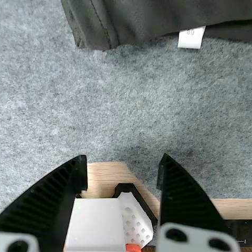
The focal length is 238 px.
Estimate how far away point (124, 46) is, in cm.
16.2
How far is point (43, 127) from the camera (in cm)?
19.3
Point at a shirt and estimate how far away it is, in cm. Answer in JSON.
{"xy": [144, 15], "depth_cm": 14.8}
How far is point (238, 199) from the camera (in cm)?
23.2
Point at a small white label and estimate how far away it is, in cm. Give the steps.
Location: (191, 38)
Edge pixels: (178, 35), (203, 37)
Apparent size = √((203 - 178)² + (37 - 35)²) = 25 px
True size ≈ 1.6 cm
Distance = focal length × true size / apparent size = 238 × 1.6 / 25 = 15.2 cm
